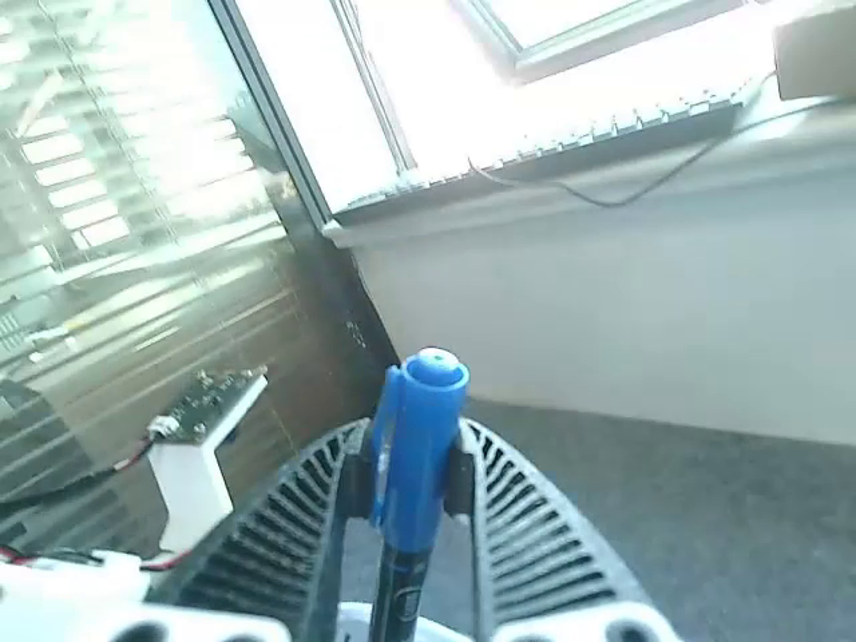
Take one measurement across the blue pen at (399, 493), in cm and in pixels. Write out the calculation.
Actual size ≈ 1.4 cm
Endpoints: (375, 489), (442, 502)
Size in the image = √((442 - 375)² + (502 - 489)²) = 68 px
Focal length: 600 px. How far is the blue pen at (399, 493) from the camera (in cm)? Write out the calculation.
Distance from the camera = focal length · actual size / size in the image = 600 · 1.4 / 68 = 12.4 cm
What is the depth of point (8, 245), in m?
0.601
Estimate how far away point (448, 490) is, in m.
0.122
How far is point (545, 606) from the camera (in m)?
0.081
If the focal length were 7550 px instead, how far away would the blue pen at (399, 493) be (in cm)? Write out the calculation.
Distance from the camera = focal length · actual size / size in the image = 7550 · 1.4 / 68 = 155.4 cm
